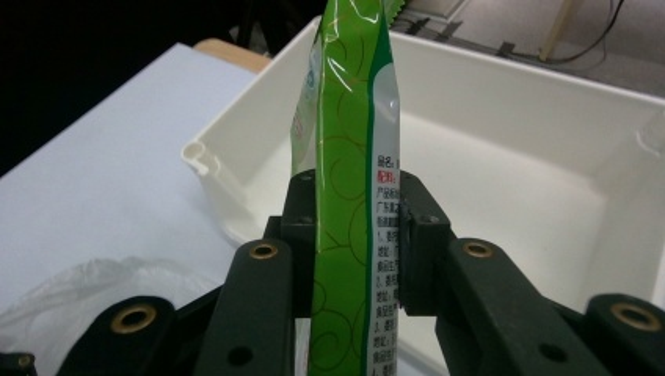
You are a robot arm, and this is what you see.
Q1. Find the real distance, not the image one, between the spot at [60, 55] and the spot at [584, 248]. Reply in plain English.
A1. Straight-line distance, the spot at [60, 55] to the spot at [584, 248]: 122.4 centimeters.

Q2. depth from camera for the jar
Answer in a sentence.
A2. The camera can't see the jar from here.

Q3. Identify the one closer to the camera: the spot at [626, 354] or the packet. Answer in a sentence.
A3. Looking at the spot at [626, 354] and the packet, the camera sits closer to the spot at [626, 354].

